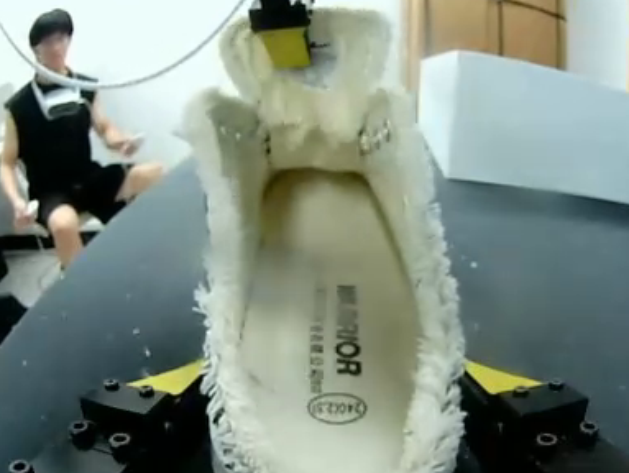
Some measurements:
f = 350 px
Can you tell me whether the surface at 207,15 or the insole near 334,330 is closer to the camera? the insole near 334,330
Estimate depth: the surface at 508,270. 19.5 centimeters
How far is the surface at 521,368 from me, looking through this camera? 12.5 centimeters
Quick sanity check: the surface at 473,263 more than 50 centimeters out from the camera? no
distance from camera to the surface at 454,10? 115.1 centimeters
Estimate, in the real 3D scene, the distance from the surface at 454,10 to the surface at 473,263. 143.6 centimeters
